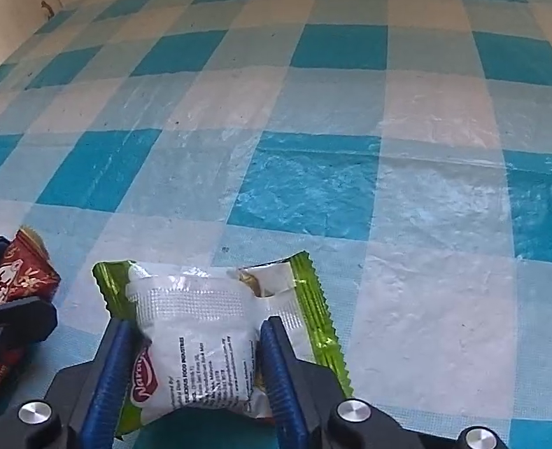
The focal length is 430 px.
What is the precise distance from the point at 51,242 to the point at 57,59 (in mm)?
224

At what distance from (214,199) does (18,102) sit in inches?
8.67

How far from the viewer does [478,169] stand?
167 mm

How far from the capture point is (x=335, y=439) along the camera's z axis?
7.6cm

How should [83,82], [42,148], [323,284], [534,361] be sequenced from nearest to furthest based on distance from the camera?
[534,361] → [323,284] → [42,148] → [83,82]

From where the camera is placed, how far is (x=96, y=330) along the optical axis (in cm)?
14.7

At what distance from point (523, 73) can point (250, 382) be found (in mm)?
214

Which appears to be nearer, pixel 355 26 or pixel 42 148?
pixel 42 148

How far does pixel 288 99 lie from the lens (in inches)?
8.53

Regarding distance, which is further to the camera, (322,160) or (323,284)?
(322,160)

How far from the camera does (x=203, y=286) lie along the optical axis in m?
0.124

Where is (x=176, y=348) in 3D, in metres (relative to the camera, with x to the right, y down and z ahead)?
(-0.026, 0.033, 0.109)

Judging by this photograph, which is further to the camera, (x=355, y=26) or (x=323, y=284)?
(x=355, y=26)

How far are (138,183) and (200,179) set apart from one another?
0.032m

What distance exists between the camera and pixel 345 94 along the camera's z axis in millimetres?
211

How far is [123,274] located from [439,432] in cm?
10.5

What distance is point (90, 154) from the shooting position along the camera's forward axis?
0.218 m

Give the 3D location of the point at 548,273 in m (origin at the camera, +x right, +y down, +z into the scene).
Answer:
(0.099, 0.017, 0.132)

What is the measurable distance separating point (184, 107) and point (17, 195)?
107 mm

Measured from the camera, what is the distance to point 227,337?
0.115 meters

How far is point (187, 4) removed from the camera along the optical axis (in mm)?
332

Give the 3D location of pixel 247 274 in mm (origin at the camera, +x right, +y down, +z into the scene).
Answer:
(-9, 16, 140)

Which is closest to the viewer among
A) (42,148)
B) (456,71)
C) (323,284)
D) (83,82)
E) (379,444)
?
(379,444)
